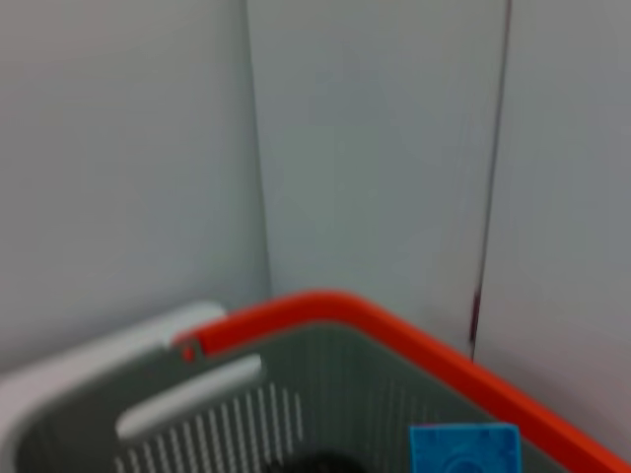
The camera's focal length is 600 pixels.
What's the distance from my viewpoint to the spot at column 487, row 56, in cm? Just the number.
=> 39.0
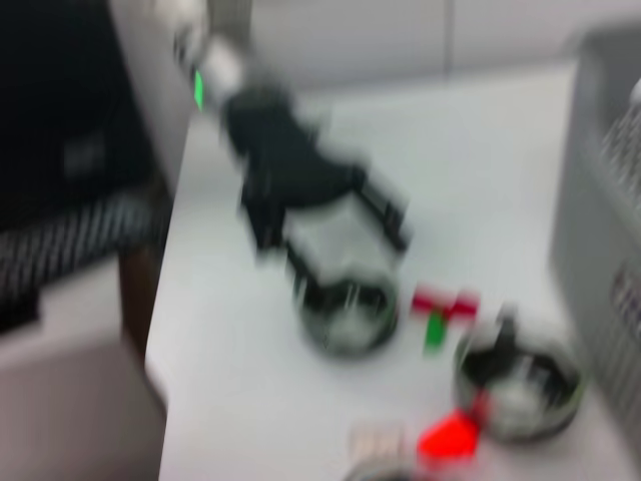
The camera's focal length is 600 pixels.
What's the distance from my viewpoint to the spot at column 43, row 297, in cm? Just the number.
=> 82.2
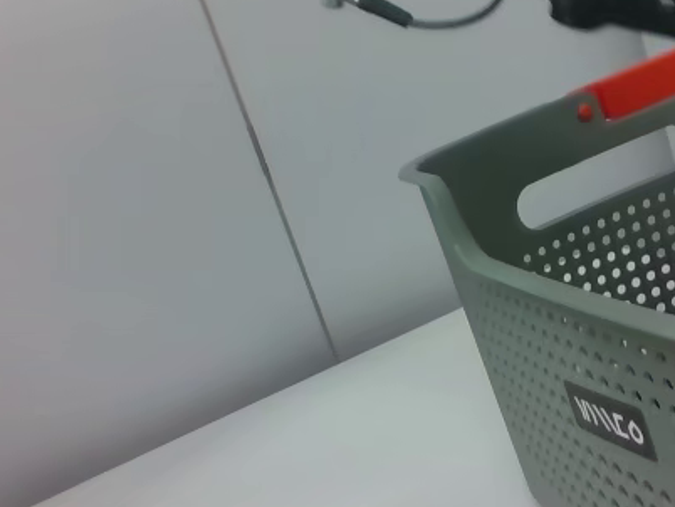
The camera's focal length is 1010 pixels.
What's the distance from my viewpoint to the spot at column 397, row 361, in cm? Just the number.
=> 82.1
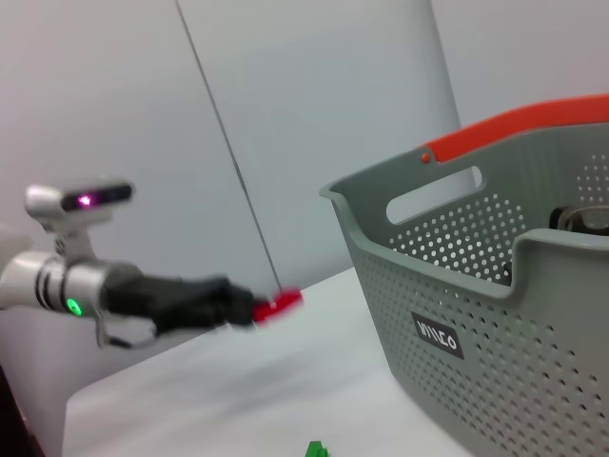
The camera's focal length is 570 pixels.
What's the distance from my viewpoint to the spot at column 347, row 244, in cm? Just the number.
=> 49.8
